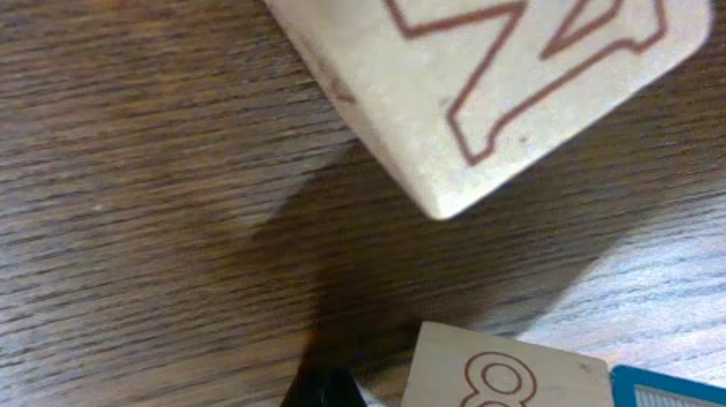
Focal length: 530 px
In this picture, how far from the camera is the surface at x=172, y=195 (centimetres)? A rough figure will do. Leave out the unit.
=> 7
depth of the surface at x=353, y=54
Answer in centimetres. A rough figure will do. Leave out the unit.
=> 4
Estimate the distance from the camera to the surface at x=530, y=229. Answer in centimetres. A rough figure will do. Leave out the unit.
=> 9
